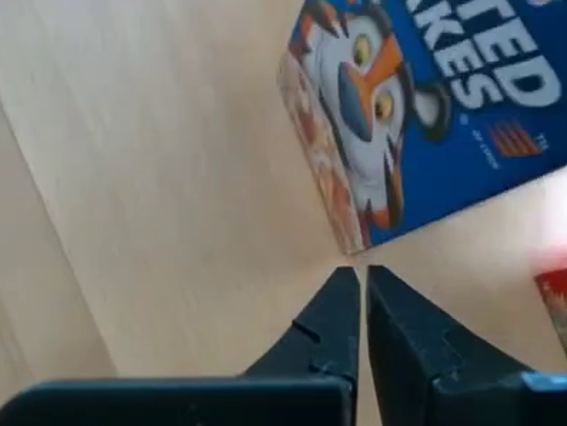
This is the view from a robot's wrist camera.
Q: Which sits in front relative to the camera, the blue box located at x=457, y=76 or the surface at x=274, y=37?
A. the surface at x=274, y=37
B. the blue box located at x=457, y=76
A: B. the blue box located at x=457, y=76
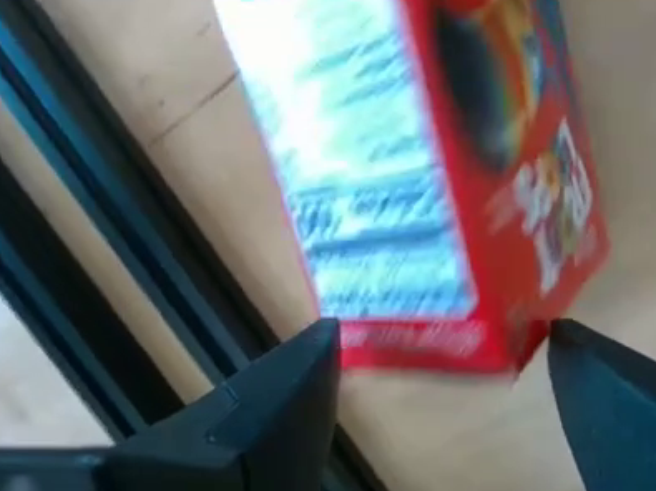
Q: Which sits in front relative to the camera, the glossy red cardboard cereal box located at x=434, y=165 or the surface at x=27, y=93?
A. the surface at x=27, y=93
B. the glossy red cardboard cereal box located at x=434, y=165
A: B. the glossy red cardboard cereal box located at x=434, y=165
